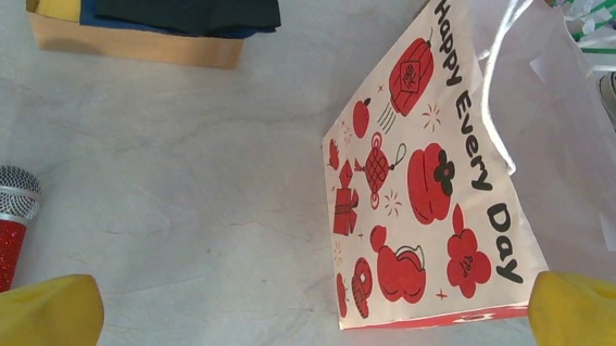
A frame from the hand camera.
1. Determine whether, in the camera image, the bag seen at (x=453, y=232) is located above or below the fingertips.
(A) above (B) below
(A)
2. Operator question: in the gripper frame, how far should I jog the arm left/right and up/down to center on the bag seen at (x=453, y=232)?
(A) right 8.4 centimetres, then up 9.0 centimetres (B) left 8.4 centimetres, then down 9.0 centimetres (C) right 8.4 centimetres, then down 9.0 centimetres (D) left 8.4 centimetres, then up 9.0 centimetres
(C)
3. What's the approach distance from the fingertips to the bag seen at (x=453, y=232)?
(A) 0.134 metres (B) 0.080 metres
(A)
